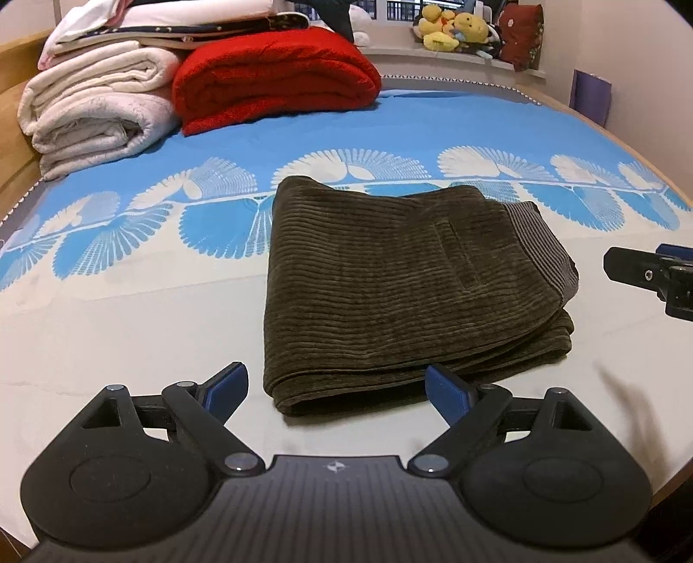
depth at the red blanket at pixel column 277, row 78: 70.4 centimetres
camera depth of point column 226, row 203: 49.7 centimetres
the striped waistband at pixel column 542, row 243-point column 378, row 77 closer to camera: The striped waistband at pixel column 542, row 243
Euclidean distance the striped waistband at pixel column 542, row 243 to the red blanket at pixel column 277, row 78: 75.3 centimetres
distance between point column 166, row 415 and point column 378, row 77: 95.5 centimetres
